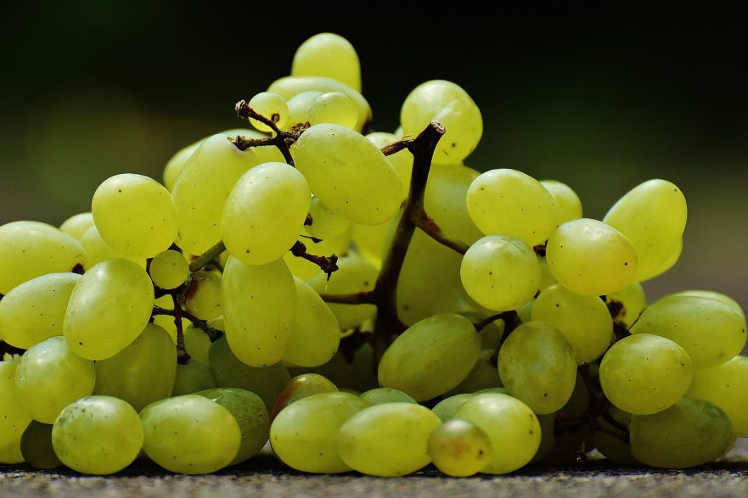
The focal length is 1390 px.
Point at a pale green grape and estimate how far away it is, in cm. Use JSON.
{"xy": [348, 173], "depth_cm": 26.4}
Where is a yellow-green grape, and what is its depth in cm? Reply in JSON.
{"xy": [26, 254], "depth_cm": 28.8}
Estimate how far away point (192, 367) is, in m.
0.28
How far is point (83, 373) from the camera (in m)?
0.26
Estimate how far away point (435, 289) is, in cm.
29.2
